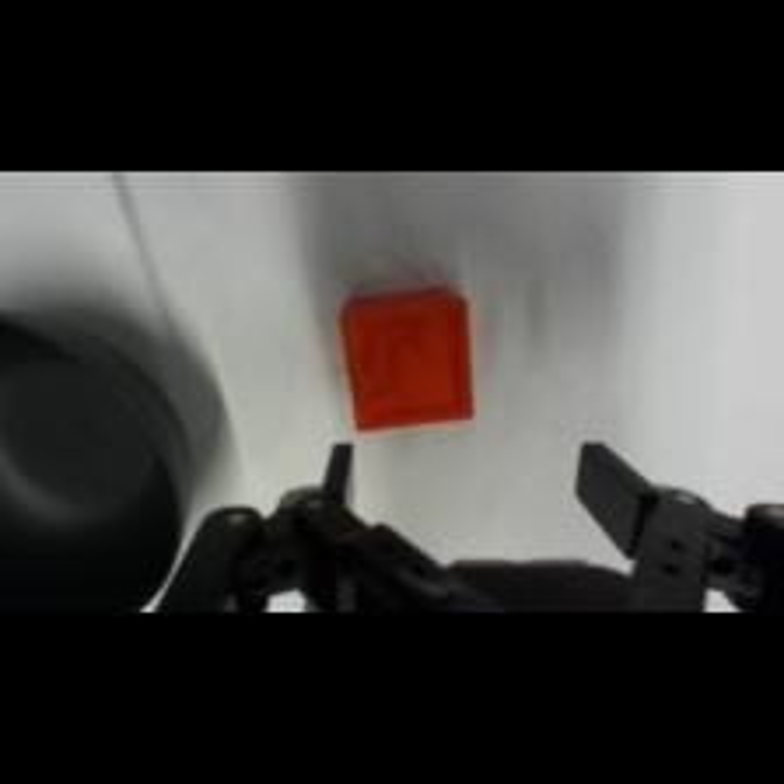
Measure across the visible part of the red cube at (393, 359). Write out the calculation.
Physical size: about 5.2 cm
Edges: (348, 365), (469, 351)
Apparent size = sqrt((469 - 348)^2 + (365 - 351)^2) = 122 px
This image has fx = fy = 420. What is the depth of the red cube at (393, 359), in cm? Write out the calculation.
Distance from the camera = focal length * physical size / apparent size = 420 * 5.2 / 122 = 17.9 cm
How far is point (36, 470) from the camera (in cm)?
25.0
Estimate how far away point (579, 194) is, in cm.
20.8
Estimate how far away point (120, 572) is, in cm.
23.8
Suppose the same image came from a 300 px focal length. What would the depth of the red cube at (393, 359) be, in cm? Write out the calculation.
Distance from the camera = focal length * physical size / apparent size = 300 * 5.2 / 122 = 12.8 cm
